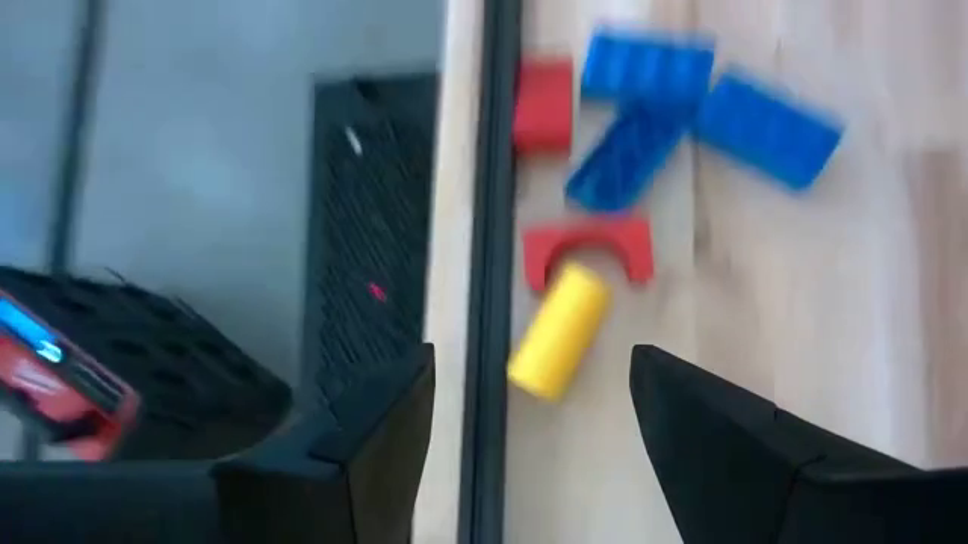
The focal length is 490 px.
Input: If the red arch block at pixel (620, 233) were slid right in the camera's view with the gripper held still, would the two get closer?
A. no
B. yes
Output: A. no
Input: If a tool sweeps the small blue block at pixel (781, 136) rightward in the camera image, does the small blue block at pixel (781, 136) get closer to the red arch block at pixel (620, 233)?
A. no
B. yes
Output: A. no
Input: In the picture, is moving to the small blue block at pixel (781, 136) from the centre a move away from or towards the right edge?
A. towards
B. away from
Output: A. towards
